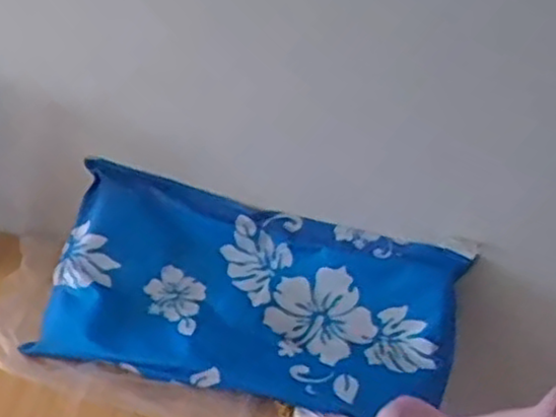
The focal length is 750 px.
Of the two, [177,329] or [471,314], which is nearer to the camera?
[177,329]

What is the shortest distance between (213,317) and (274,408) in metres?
0.09

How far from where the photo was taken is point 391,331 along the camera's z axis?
0.64m

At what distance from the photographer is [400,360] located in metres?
0.64

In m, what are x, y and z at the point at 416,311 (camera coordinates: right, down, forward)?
(0.118, 0.089, 0.643)

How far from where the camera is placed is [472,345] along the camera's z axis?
0.72 meters

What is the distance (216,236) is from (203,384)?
0.13 metres

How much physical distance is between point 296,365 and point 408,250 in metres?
0.14

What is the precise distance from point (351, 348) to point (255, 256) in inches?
4.51

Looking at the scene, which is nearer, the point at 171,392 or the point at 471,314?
the point at 171,392

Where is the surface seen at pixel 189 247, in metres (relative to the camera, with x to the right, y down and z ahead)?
(-0.079, 0.034, 0.658)

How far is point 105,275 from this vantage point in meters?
0.65

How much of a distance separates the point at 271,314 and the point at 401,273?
116 millimetres

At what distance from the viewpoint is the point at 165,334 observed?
625 mm

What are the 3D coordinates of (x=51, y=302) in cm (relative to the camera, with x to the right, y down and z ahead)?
(-19.8, 8.3, 63.9)

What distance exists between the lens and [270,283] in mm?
652

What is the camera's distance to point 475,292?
2.213 ft

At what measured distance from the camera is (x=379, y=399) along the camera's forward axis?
0.62 m

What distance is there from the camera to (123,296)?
24.85 inches

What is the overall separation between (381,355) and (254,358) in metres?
0.11

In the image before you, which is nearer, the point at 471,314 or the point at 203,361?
the point at 203,361
